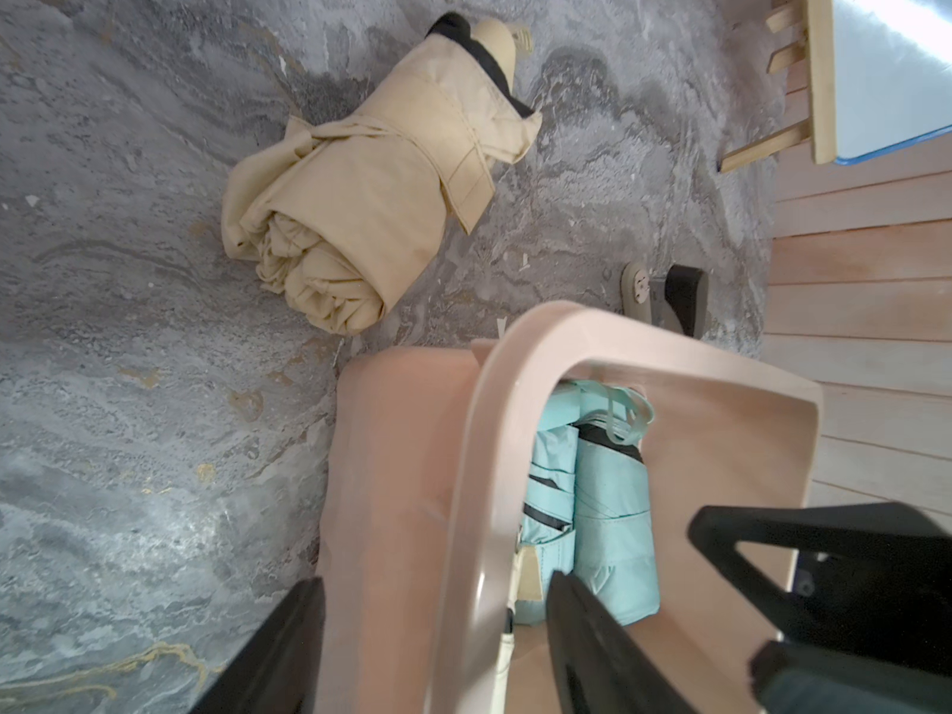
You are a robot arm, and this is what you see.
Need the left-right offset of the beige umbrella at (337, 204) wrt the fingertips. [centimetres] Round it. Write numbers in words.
Left four centimetres.
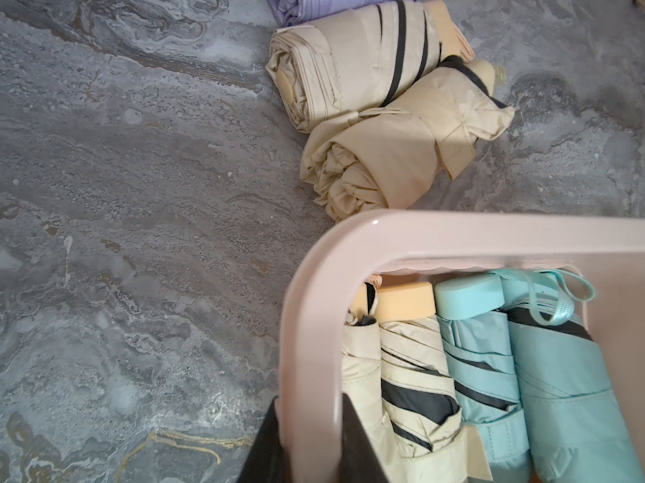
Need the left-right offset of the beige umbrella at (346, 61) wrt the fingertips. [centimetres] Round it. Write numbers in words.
Right two centimetres.
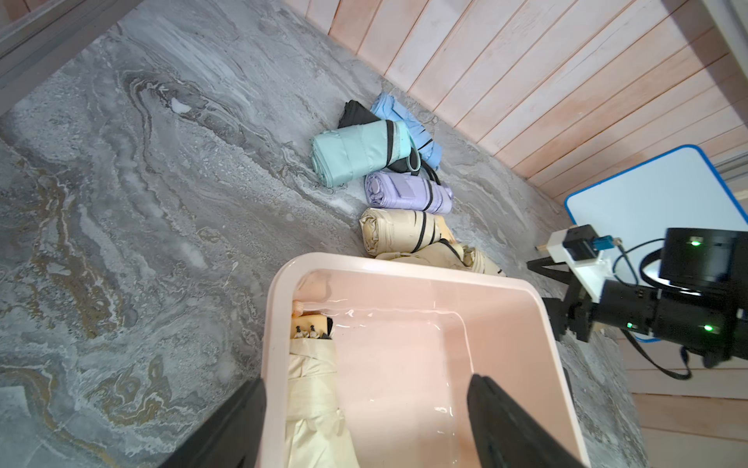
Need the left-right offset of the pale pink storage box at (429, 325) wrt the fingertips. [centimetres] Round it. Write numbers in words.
Right nine centimetres.
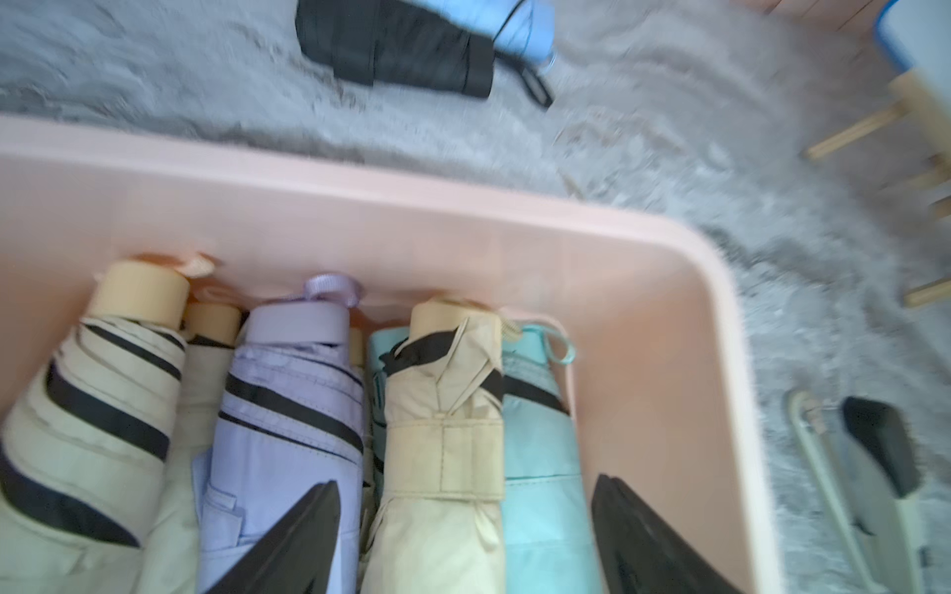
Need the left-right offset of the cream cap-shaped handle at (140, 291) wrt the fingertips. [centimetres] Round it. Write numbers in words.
Left thirteen centimetres.
